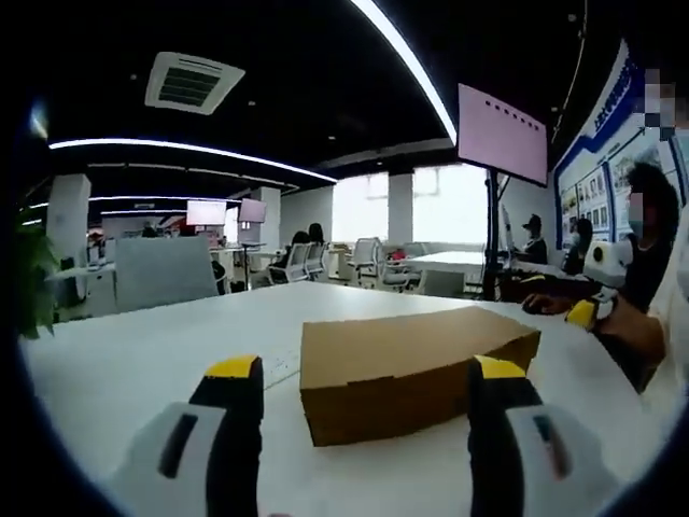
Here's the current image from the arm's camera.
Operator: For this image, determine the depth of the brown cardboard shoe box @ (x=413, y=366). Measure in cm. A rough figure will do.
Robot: 19 centimeters
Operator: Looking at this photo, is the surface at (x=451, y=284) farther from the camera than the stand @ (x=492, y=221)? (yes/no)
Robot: yes
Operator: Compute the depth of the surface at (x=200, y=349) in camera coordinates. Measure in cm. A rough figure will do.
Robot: 34 centimeters
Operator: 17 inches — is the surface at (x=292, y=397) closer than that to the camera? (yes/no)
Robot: yes
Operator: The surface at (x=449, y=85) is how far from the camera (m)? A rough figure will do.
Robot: 1.92 meters
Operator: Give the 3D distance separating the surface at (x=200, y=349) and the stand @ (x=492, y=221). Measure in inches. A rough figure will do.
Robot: 44 inches
